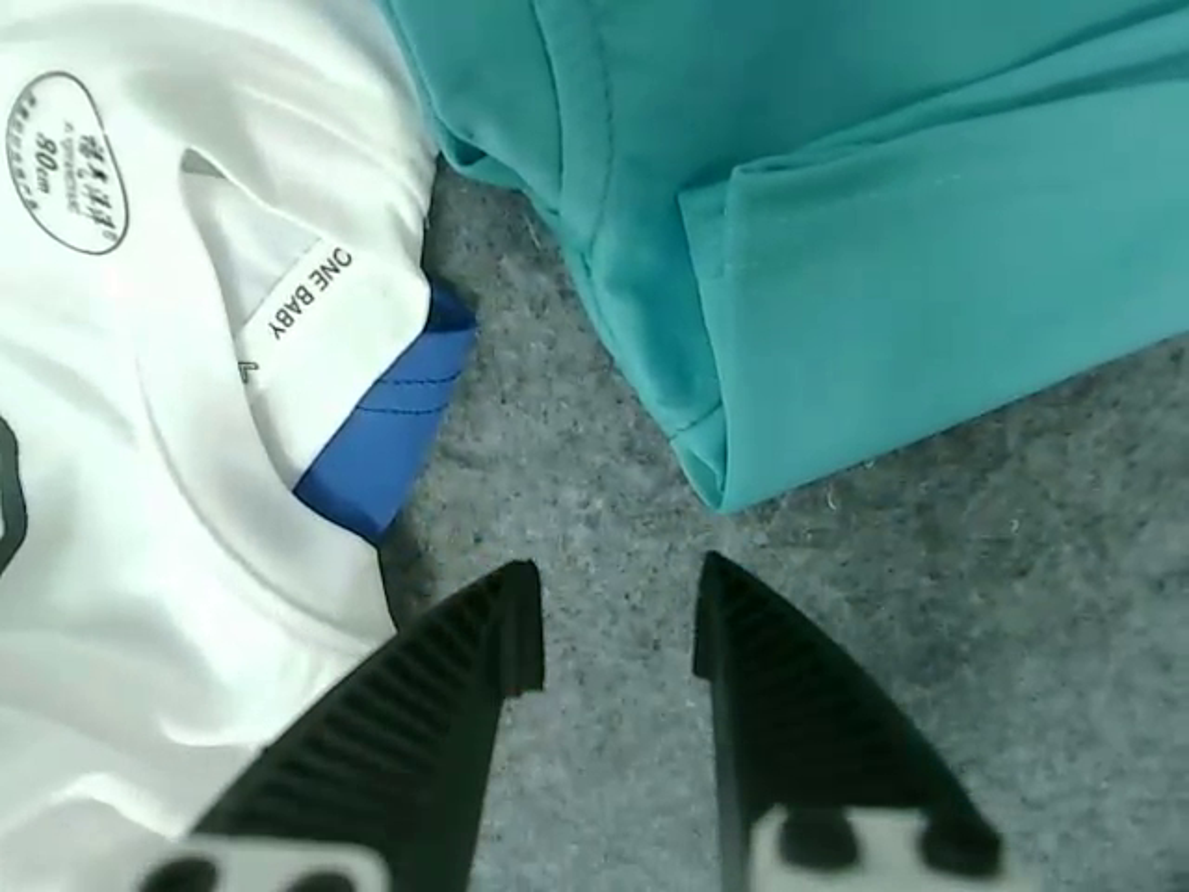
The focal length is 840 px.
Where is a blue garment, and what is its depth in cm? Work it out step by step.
Position in the image: (394, 424)
Edges: (332, 521), (470, 311)
Apparent span = √((470 − 332)² + (521 − 311)²) = 251 px
Actual span ≈ 5.3 cm
Depth = focal length × actual span ÷ apparent span = 840 × 5.3 ÷ 251 = 17.7 cm
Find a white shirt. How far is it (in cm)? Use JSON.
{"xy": [169, 372], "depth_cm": 16.0}
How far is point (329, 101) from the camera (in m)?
0.140
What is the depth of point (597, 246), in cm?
14.7
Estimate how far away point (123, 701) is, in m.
0.162
